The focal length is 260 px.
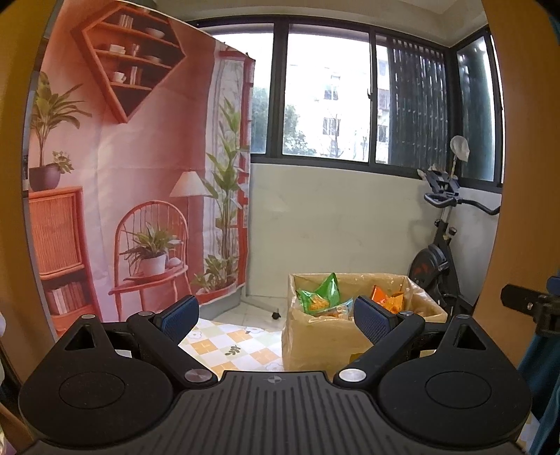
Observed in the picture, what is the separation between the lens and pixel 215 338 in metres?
0.676

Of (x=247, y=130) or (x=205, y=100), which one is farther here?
(x=247, y=130)

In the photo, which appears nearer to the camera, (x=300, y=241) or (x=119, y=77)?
(x=119, y=77)

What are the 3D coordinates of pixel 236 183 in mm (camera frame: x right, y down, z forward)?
(-224, -310, 1514)

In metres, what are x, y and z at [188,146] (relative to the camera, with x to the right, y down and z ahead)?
(-0.407, -0.427, 1.156)

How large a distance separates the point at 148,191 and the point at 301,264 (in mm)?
1231

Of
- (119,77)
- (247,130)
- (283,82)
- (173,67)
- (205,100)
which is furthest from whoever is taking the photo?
(283,82)

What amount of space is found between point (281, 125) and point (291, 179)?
437 mm

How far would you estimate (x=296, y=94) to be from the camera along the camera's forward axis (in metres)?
1.774

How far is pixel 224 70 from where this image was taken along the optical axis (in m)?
1.223

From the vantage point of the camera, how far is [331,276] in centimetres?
58.2

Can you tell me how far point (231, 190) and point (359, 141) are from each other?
1055 millimetres

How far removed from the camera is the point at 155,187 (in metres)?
1.042

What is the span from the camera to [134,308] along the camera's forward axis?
102.5 cm

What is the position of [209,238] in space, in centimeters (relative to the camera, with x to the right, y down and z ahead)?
(-35.3, 1.2, 139.8)

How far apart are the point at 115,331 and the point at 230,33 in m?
2.359

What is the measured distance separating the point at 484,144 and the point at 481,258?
865mm

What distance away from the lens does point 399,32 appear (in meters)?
1.507

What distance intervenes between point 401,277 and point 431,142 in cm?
175.9

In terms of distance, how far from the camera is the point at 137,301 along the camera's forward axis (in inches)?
40.72

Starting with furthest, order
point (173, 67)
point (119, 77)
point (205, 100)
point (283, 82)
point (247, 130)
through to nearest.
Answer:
point (283, 82), point (247, 130), point (205, 100), point (173, 67), point (119, 77)

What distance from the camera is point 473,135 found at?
1.499 metres

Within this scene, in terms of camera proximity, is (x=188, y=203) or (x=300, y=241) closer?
(x=188, y=203)
